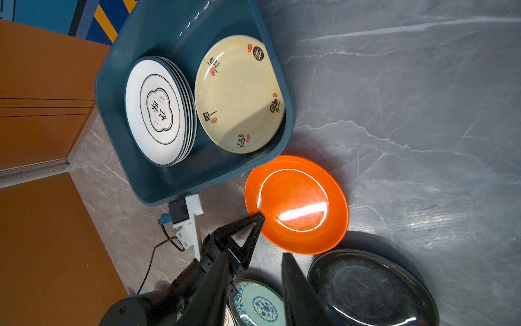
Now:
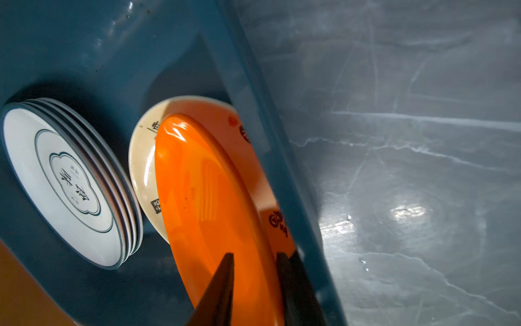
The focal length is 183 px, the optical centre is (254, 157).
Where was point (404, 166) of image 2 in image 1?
[335, 63]
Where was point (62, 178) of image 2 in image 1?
[152, 107]
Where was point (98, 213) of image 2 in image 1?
[170, 128]
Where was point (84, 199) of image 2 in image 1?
[163, 119]
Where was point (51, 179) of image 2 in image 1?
[144, 111]
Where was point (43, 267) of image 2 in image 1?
[129, 166]
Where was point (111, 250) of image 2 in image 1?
[171, 153]
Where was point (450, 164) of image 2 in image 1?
[355, 57]
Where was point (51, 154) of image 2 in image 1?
[150, 92]
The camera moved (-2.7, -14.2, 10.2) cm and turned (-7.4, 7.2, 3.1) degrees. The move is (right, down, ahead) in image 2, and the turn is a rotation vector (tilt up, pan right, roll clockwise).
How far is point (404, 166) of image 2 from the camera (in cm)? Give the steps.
In image 1: (335, 63)
Lens distortion: small, but non-square pixels can throw off triangulation
Estimated depth ≈ 11.0 cm
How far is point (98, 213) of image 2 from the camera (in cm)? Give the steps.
In image 1: (170, 128)
Lens distortion: small
Without the rotation = (170, 128) rotated by (7.4, -7.2, -3.1) degrees = (135, 106)
Parallax in y = 106 − 213 = -107 px
Pixels from centre = 106 − 157 = -51 px
Depth = (focal length × move down − pixels from centre × move ahead) / parallax = (183 × (-14.2) − (-51) × 10.2) / (-107) = (-2598.6 − (-520.2)) / (-107) = -2078.4 / (-107) = 19.4 cm
